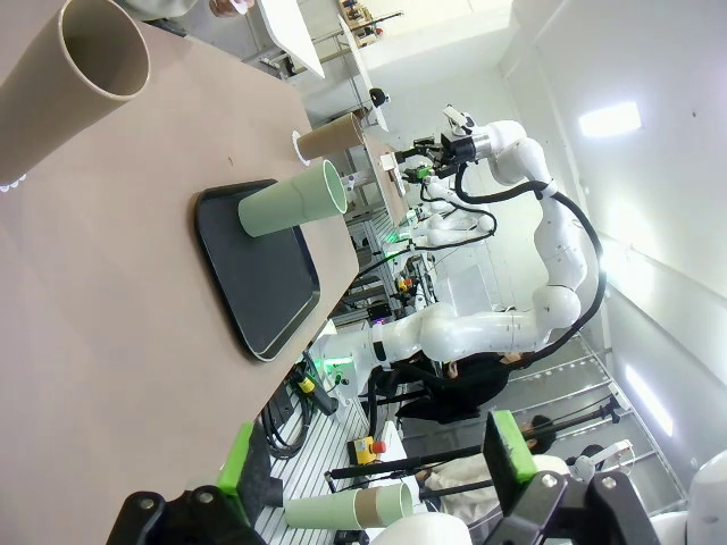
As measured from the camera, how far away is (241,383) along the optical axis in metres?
0.518

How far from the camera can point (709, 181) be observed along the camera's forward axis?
1.579 meters

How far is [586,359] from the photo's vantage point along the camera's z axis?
4.206 metres

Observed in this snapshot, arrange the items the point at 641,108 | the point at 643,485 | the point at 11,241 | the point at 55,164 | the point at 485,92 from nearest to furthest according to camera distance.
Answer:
the point at 11,241 < the point at 55,164 < the point at 641,108 < the point at 643,485 < the point at 485,92

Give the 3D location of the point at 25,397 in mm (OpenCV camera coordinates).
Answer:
(-254, 92, 227)

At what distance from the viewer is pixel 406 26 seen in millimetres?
3907

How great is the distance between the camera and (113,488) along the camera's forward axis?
0.904 feet

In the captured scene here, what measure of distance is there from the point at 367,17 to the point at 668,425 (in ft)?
16.080

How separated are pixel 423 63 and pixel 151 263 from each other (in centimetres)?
420.7

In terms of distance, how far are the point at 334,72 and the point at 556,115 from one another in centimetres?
224.4

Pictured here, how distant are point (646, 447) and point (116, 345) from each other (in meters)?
3.676

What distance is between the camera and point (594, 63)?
2382 millimetres

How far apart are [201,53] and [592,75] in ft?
9.850

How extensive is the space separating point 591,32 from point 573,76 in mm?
638

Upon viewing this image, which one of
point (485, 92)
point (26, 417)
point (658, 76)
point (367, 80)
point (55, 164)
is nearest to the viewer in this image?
point (26, 417)

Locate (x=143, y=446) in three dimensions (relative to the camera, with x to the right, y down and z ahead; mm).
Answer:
(-206, 162, 329)

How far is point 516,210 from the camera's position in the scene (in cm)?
470.4

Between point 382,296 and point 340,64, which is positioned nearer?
point 382,296

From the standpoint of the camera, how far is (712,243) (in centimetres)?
169.0

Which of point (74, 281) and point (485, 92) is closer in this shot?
point (74, 281)

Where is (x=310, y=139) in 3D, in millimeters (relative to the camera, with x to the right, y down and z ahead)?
(-125, -343, 987)

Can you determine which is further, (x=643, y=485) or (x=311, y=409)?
(x=643, y=485)

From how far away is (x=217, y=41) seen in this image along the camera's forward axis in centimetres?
268.8
